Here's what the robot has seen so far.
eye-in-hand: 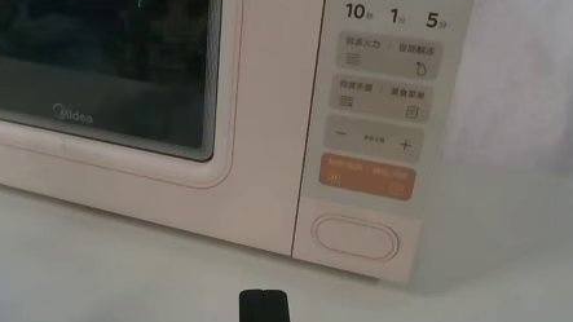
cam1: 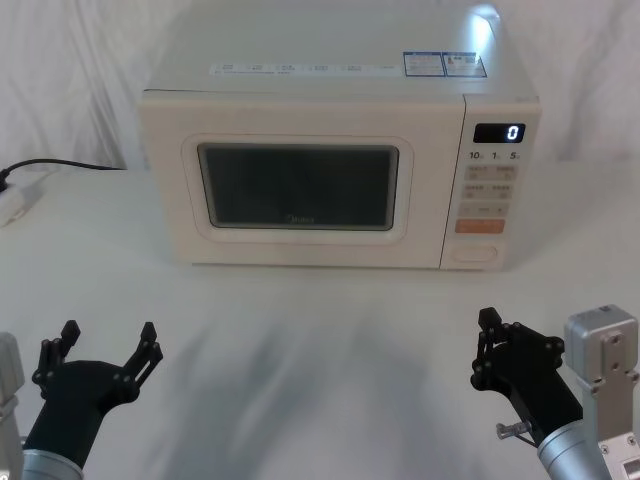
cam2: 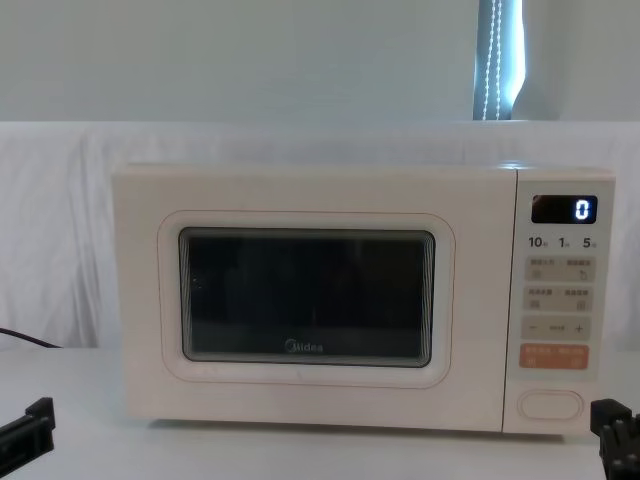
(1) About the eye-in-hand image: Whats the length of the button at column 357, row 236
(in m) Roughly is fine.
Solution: 0.06 metres.
